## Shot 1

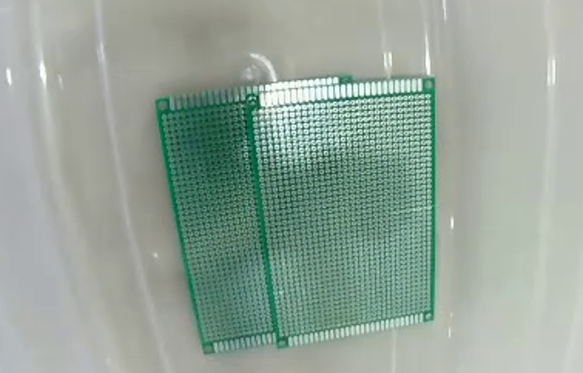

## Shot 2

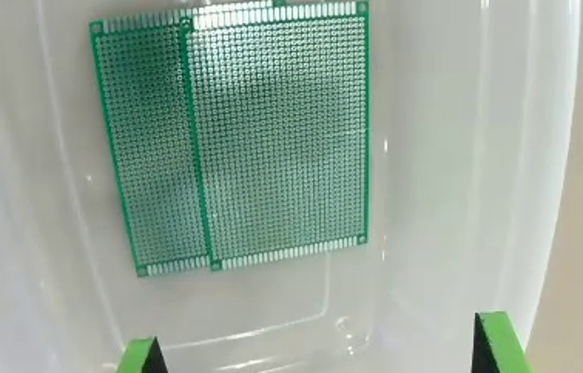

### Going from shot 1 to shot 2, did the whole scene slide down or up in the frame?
Up

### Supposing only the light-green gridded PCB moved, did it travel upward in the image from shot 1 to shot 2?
Yes

